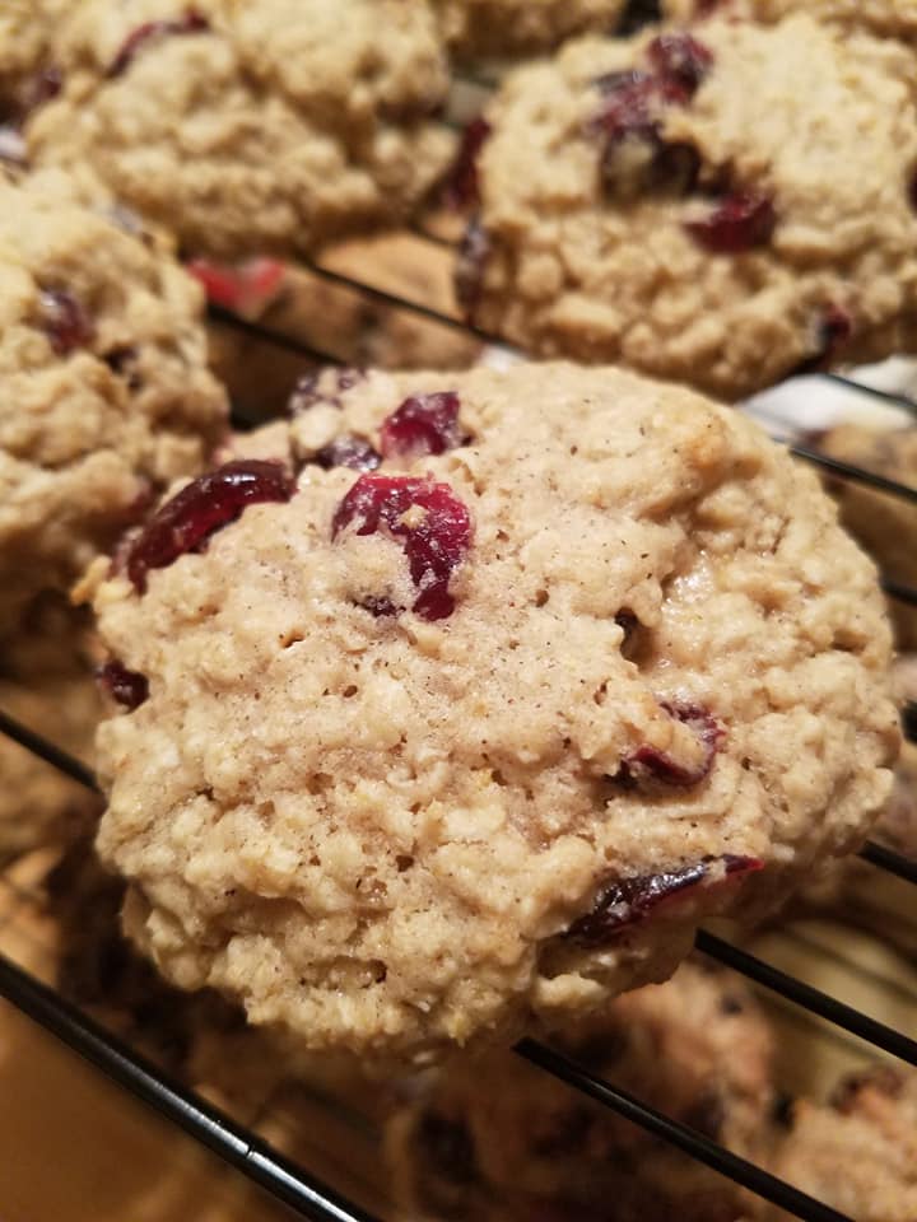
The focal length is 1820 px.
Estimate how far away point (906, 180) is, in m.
0.17
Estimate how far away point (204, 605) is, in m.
0.14
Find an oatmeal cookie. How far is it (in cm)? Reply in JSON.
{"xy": [483, 702], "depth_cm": 13.5}
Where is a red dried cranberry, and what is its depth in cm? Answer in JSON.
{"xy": [651, 895], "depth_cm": 13.2}
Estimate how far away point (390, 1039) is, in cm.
13.3
